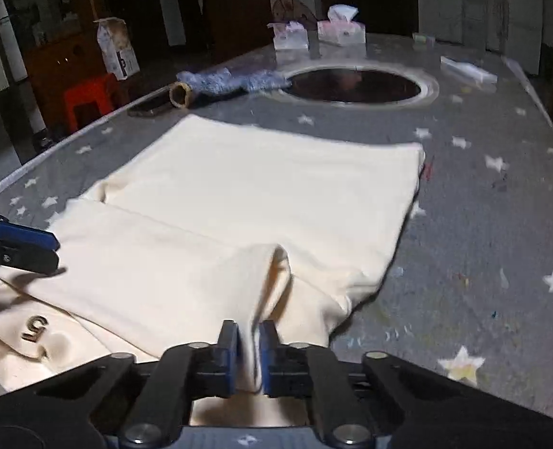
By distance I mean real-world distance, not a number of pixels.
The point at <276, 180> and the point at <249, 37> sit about 158.0 inches from each other.
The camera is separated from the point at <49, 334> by 7.0 inches.
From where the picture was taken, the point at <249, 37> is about 145.5 inches away.
